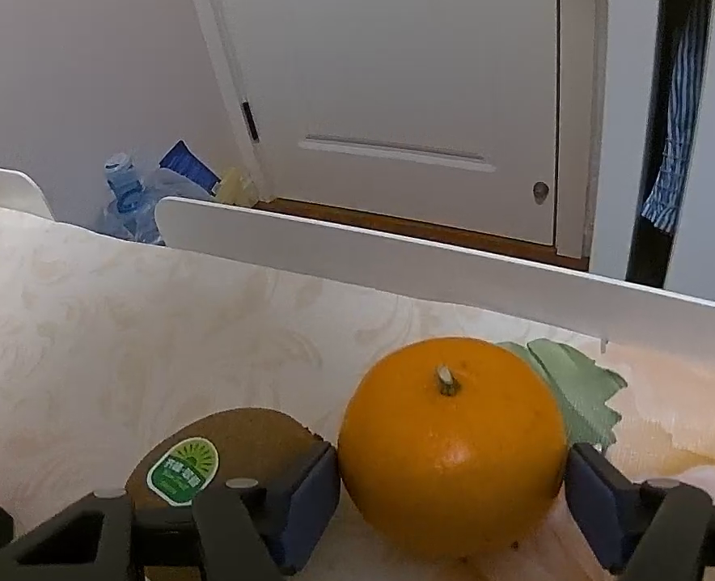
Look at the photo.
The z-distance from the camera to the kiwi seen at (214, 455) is 6.1 inches.
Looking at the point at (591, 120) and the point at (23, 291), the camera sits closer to the point at (23, 291).
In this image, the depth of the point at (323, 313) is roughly 9.0 inches.
